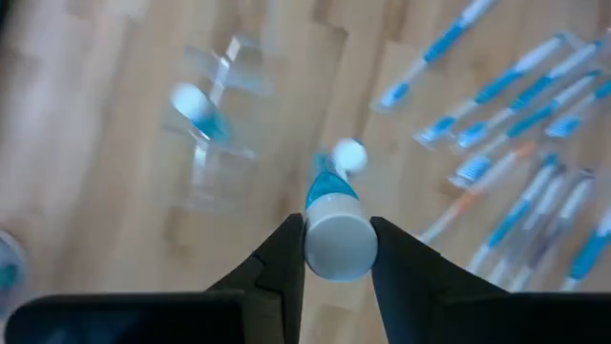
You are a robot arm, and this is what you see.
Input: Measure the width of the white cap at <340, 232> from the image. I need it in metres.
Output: roughly 0.021 metres
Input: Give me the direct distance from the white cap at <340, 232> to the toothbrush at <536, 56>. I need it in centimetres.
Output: roughly 32.3 centimetres
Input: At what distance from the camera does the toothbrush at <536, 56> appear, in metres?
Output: roughly 0.296 metres
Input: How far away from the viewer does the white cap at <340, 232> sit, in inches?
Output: roughly 3.5 inches
